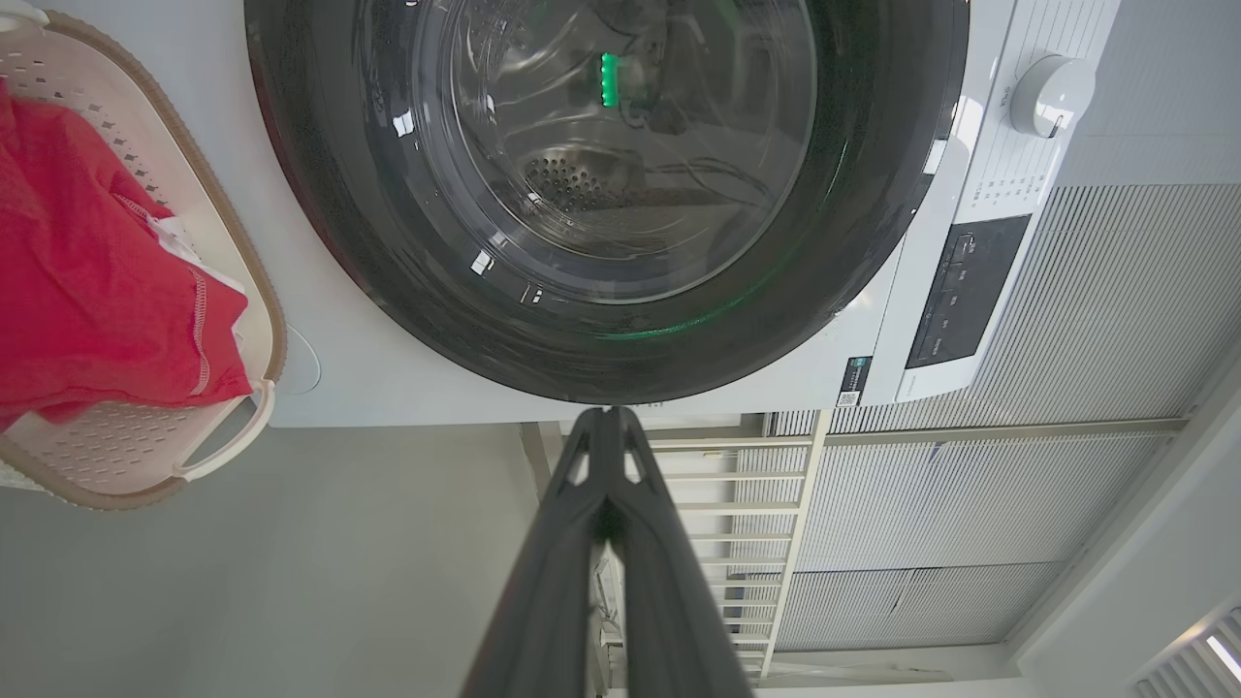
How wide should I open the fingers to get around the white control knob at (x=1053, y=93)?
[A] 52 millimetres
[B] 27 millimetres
[A] 52 millimetres
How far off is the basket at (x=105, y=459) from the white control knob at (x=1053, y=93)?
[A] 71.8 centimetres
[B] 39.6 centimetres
[A] 71.8 centimetres
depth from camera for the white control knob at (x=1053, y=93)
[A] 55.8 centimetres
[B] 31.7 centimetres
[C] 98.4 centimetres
[B] 31.7 centimetres
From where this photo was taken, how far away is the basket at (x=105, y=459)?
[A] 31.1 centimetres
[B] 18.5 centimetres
[A] 31.1 centimetres
